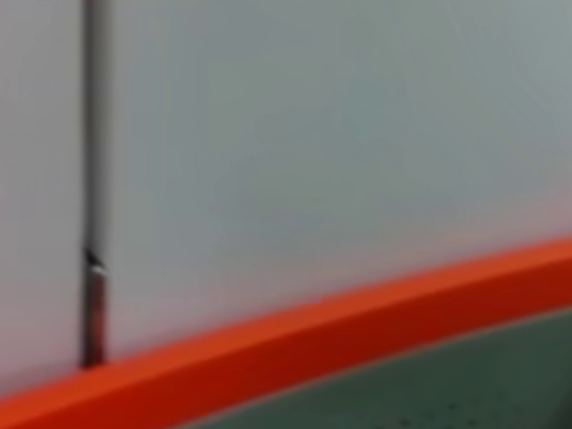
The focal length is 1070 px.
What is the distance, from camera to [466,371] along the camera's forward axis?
0.341 meters

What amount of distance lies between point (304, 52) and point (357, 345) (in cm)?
9.2

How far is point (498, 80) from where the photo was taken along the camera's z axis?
0.297 meters

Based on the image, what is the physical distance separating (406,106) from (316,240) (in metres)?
0.043

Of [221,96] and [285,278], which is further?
[285,278]

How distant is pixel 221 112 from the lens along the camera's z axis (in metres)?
0.252

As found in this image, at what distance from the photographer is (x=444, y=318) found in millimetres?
320

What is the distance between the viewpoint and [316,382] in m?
0.305

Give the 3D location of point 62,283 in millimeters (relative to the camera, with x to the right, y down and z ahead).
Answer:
(-53, 16, 257)

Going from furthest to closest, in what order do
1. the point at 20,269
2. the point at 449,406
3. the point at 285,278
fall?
the point at 449,406
the point at 285,278
the point at 20,269

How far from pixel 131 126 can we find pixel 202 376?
0.240 feet

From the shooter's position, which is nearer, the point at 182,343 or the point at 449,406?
the point at 182,343

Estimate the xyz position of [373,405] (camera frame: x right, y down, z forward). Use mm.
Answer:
(27, 58, 325)

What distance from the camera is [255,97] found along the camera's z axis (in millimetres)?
255

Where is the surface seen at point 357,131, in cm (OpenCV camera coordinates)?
(1.8, -2.1, 27.9)

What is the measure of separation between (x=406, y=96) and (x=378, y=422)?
0.354 feet

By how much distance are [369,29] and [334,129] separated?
0.027m

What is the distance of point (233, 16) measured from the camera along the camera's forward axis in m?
0.240

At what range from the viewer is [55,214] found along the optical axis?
24.5cm

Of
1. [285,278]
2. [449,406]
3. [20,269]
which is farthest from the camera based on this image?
[449,406]

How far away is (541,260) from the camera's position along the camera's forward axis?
333 mm

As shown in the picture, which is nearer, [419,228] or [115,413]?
[115,413]

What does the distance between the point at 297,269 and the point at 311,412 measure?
0.151 feet
